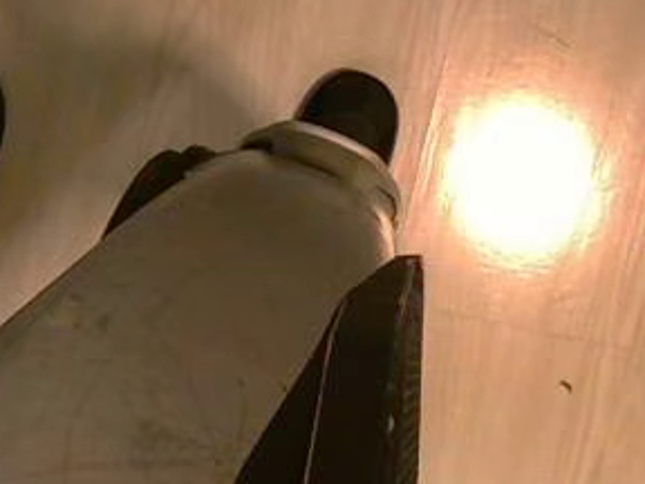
Query: am i right that pixel (32,319) is further from camera than pixel (453,249)
Result: Nope.
Query: how far away is pixel (99,429) from the camera in this shot
In centimetres, please.
Result: 12.1 centimeters.
Query: From the camera's point of view, which is nearer: pixel (449,175) or pixel (337,171)?
Result: Pixel (337,171).
Query: Work out how far pixel (310,88) is from the camera's viewpoint. In centimetres, please.
Result: 61.8 centimeters.
Query: I'm wondering how far pixel (449,175) is from pixel (32,319). In centimetres, please.
Result: 50.5 centimeters.
Query: Pixel (581,196) — depth? In centimetres, please.
Result: 62.5 centimeters.
Query: In three-dimensional space, how far apart are pixel (99,429) and pixel (453,249)? In centimetres, please.
Result: 53.2 centimeters.
